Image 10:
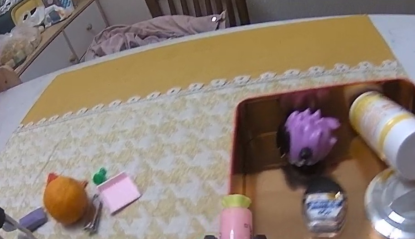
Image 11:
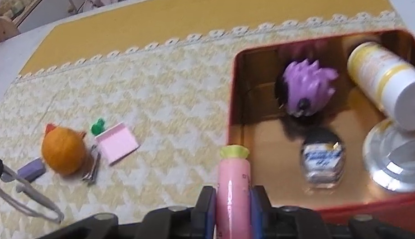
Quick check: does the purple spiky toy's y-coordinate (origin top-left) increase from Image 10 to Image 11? no
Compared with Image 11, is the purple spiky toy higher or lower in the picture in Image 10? lower
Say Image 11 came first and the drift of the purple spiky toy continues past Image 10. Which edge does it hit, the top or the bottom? the bottom
